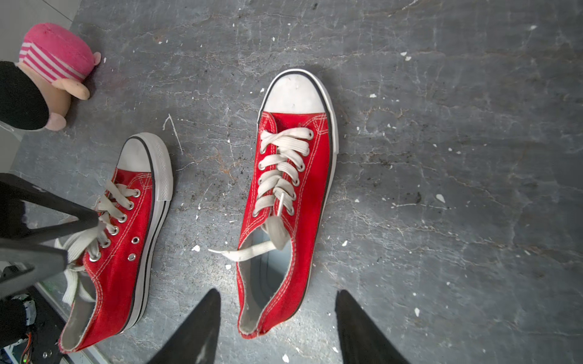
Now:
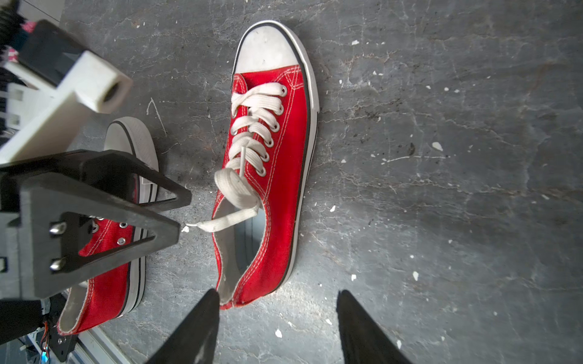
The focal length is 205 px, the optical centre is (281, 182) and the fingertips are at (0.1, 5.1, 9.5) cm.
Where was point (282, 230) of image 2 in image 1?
[302, 263]
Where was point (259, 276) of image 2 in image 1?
[281, 307]
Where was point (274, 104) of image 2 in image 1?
[303, 147]
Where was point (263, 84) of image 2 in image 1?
[293, 128]
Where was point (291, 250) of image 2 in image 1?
[307, 281]
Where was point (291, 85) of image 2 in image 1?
[317, 130]
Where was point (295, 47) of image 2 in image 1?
[323, 97]
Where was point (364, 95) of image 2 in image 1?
[379, 144]
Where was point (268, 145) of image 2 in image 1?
[295, 184]
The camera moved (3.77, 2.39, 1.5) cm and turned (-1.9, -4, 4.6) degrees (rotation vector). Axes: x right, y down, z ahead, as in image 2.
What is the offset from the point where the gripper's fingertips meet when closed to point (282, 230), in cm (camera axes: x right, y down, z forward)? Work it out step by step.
Same point in image 1: (302, 263)
Lens distortion: small
Without the rotation = (302, 263) rotated by (1.9, 4, -4.6) degrees = (322, 254)
Parallax in x = 322 - 282 = 40 px
Pixels from centre = 322 - 281 = 41 px
Depth = (focal length · move right - pixels from centre · move ahead) / parallax = (205 · 3.77 - 41 · 1.5) / 40 = (772.85 - 61.5) / 40 = 711.35 / 40 = 17.8 cm
Right of the camera ≈ 0.1 cm
Down from the camera ≈ 3.9 cm
Offset = (right, down, depth) - fingertips = (0.1, 3.9, 17.8) - (0.1, 5.1, 9.5) = (0.0, -1.2, 8.3) cm
Would the fingertips close on that exact spot? no
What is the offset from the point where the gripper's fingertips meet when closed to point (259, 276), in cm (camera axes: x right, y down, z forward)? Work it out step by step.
Same point in image 1: (281, 307)
Lens distortion: small
Without the rotation = (281, 307) rotated by (1.9, 4, -4.6) degrees = (305, 297)
Parallax in x = 305 - 259 = 46 px
Pixels from centre = 305 - 281 = 24 px
Depth = (focal length · move right - pixels from centre · move ahead) / parallax = (205 · 3.77 - 24 · 1.5) / 46 = (772.85 - 36) / 46 = 736.85 / 46 = 16.0 cm
Right of the camera ≈ -1.7 cm
Down from the camera ≈ 6.9 cm
Offset = (right, down, depth) - fingertips = (-1.7, 6.9, 16.0) - (0.1, 5.1, 9.5) = (-1.8, 1.8, 6.5) cm
Would the fingertips close on that exact spot? no
